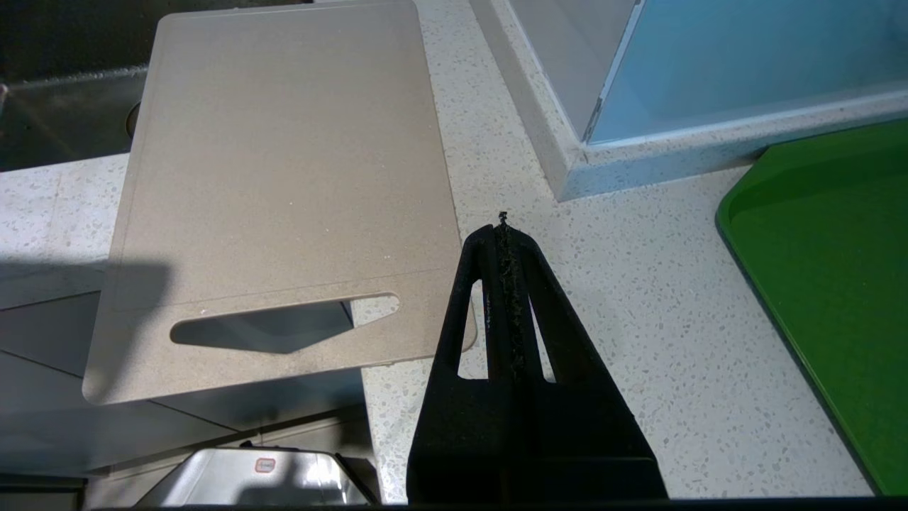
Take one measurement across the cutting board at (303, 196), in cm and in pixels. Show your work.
Actual span ≈ 25.1 cm
Endpoints: (118, 210), (449, 186)
Span in the image = √((449 - 118)² + (210 - 186)²) = 332 px
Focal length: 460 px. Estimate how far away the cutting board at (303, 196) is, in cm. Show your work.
Distance = focal length · actual span / span in the image = 460 · 25.1 / 332 = 34.8 cm
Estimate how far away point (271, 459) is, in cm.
81.9
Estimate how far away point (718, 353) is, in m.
0.30
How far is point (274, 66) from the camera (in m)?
0.42
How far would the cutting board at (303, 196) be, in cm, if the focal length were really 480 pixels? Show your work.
Distance = focal length · actual span / span in the image = 480 · 25.1 / 332 = 36.3 cm
